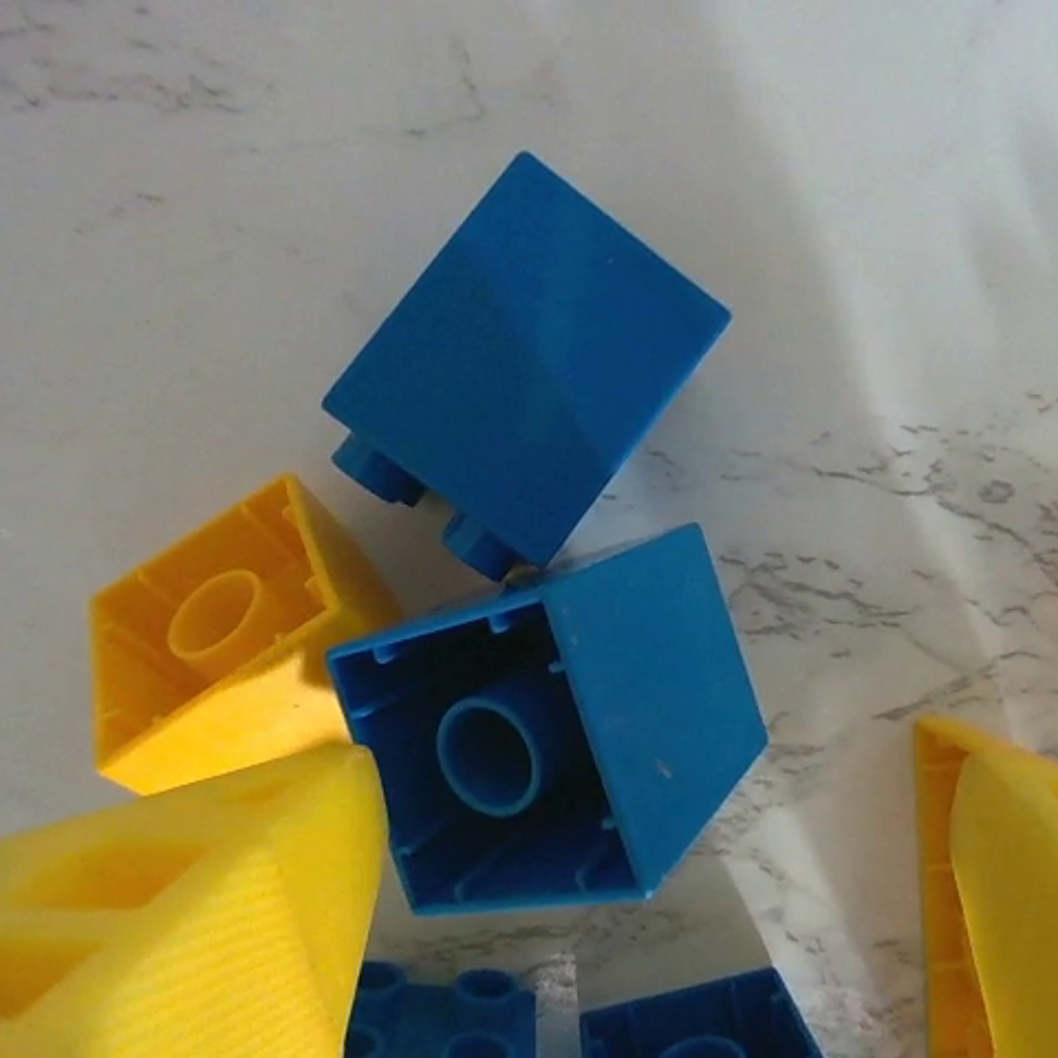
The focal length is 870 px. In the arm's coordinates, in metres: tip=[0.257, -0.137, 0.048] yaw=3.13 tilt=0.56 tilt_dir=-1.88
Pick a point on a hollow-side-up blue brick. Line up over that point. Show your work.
Hollow-side-up blue brick: pixel (549, 717)
Spot straight below the gripper: (669, 794)
Error right in the picture ≈ -0.013 m
Error up in the picture ≈ 0.008 m
Picture right, in the arm's axes = (cos(yaw), sin(yaw)) = (cos(3.13), sin(3.13)) = (-1.000, 0.012)
Picture up, in the arm's axes = (-sin(yaw), cos(yaw)) = (-0.012, -1.000)
Move = error right * picture right + error up * picture up = -0.013 * (-1.000, 0.012) + 0.008 * (-0.012, -1.000) = (0.013, -0.008) m
Target = tip + move = (0.257, -0.137) + (0.013, -0.008) = (0.270, -0.145) m
Distance to move = sqrt(0.013^2 + (-0.008)^2) = 0.015 m
Already lined up (within 0.02 m)? 0.015 < 0.02, so yes
